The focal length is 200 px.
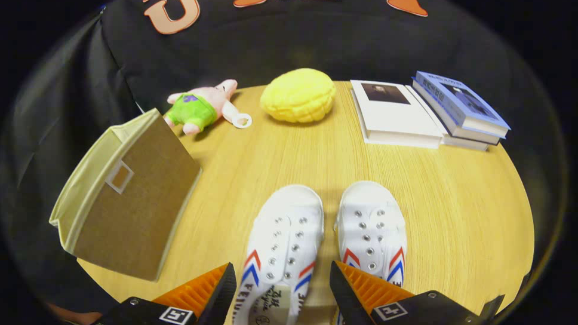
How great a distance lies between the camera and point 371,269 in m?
0.15

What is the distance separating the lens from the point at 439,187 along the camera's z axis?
25.5 centimetres

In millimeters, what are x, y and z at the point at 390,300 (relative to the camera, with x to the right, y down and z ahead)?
(56, 80, 67)

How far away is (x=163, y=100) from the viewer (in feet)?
2.79

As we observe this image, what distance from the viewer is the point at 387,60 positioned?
51.8 cm

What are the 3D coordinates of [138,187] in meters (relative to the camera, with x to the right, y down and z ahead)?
(-0.208, 0.032, 0.210)

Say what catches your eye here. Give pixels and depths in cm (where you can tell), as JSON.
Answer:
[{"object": "storage box", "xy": [132, 203], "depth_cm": 19.6}, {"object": "white book", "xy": [395, 113], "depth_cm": 36.1}, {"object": "blue book", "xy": [460, 104]}, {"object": "round wooden table", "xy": [449, 214]}, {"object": "yellow bun-shaped squishy toy", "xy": [298, 97], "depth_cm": 36.5}]

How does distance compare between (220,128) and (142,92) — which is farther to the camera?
(142,92)

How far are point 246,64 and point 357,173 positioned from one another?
0.64 m

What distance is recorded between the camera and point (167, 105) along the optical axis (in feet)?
2.87

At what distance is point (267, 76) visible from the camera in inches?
27.19

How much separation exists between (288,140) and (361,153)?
14.8 cm

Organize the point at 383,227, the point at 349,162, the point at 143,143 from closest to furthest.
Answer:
1. the point at 383,227
2. the point at 143,143
3. the point at 349,162

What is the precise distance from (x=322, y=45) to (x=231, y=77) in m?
0.39

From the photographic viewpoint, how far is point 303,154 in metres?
0.36

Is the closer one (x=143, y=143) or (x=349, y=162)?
(x=143, y=143)

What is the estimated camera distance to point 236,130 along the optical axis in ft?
1.53

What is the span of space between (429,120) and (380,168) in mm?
193
